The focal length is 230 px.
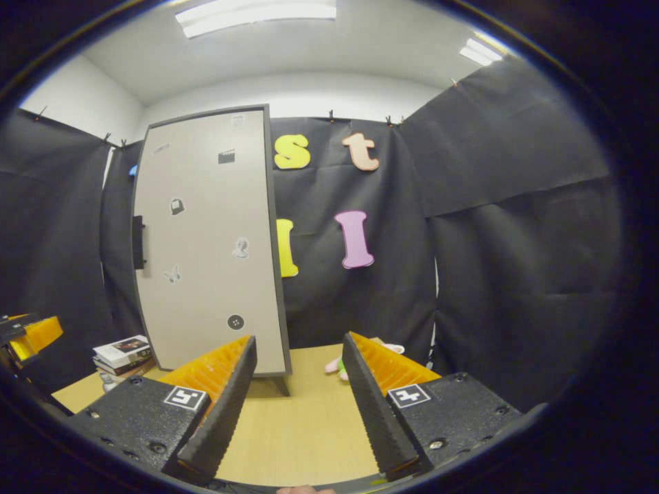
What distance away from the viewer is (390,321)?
4.190ft

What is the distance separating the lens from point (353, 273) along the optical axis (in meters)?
1.247

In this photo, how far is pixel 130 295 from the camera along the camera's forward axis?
2.653ft

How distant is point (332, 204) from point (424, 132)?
0.869m

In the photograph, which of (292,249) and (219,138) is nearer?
(219,138)

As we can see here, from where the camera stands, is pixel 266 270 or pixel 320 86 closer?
pixel 266 270

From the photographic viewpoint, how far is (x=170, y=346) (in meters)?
0.416

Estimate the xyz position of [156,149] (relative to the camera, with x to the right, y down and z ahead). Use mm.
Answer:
(-471, -325, 426)

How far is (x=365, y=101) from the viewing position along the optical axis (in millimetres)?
1447

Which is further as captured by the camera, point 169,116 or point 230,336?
point 169,116

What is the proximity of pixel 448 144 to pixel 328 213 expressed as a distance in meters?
0.897

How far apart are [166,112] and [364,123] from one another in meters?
1.535

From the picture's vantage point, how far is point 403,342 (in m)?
1.290

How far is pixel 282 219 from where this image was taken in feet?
3.960

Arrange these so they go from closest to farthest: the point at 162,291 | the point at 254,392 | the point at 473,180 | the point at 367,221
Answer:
the point at 162,291
the point at 254,392
the point at 473,180
the point at 367,221

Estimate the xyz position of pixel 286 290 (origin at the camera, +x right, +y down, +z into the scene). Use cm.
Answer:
(-22.7, 26.7, 115.1)

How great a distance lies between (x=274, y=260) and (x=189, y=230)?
0.226 metres

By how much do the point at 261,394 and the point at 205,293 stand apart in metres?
0.457

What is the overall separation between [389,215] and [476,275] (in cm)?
66.1

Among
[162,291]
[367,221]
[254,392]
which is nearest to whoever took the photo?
[162,291]

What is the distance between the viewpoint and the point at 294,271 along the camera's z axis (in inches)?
46.27

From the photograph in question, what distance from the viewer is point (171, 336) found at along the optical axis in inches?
16.51

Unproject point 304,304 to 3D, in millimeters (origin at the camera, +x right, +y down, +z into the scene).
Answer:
(-131, 361, 1168)
